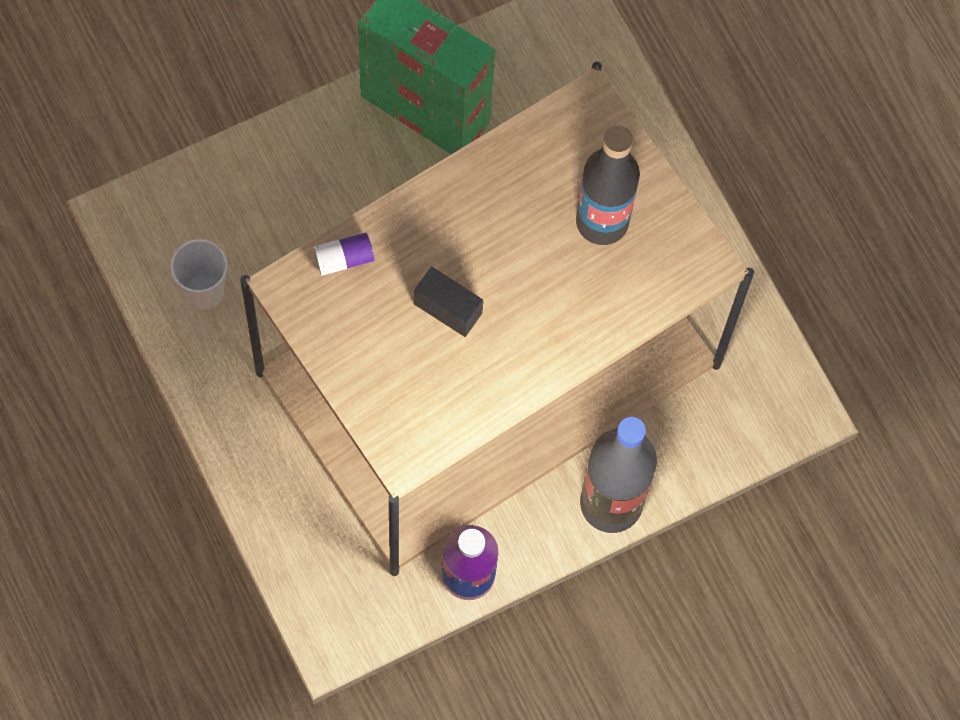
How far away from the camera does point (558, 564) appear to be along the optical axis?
3210mm

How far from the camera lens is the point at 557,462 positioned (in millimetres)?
3231

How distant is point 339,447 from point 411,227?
364mm

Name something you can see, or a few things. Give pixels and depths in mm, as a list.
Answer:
- cup (200,272): 3303 mm
- battery (343,253): 2939 mm

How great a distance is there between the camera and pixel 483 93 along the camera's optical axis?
128.29 inches

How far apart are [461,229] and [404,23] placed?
0.330 meters

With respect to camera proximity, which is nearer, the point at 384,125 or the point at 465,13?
the point at 384,125

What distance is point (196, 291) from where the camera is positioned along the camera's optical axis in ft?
10.531

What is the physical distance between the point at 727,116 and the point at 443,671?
0.958 meters

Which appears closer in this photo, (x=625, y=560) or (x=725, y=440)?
(x=725, y=440)

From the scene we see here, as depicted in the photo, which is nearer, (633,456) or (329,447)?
(633,456)

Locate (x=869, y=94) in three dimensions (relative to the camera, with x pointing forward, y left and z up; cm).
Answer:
(410.2, -59.4, 40.5)

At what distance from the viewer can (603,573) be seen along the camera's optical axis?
3.855m

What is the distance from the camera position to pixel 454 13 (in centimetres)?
412.6

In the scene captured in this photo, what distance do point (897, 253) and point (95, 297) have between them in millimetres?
1194

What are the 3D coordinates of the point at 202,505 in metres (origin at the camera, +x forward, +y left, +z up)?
(3.870, 0.399, -0.209)

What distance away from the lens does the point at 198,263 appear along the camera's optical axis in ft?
10.764

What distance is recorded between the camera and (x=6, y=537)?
3.848 metres
